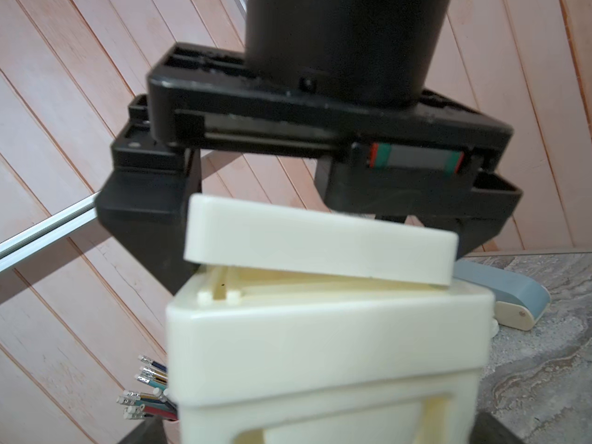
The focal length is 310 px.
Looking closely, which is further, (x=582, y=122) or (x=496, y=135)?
(x=582, y=122)

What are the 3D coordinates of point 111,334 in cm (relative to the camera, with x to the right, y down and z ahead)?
(-28.7, 16.6, 49.7)

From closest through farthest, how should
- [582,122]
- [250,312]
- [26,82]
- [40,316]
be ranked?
[250,312] < [582,122] < [40,316] < [26,82]

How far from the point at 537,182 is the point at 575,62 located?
15.0cm

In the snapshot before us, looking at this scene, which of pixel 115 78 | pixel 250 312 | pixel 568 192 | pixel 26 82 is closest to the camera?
pixel 250 312

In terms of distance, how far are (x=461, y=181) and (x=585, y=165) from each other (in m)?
0.457

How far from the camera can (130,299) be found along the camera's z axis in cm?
51.6

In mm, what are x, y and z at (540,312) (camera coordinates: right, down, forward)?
(262, 91, 311)

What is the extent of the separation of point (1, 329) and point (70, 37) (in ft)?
1.374

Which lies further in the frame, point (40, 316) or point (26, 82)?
point (26, 82)

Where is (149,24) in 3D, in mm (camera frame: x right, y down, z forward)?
(-251, -318, 594)

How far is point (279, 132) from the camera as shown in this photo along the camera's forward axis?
8.6 cm

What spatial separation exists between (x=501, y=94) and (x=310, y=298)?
1.630 feet

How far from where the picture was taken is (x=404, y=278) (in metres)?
0.086

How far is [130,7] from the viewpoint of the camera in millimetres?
584

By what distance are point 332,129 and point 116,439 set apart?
592 mm

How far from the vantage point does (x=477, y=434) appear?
0.083m

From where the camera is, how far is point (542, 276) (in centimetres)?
36.6

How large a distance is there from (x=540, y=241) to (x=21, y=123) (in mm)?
808

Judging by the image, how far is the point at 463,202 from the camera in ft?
0.319

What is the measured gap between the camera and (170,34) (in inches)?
23.94

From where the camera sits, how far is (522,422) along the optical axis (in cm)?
24.6

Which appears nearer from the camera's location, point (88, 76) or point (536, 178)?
point (536, 178)
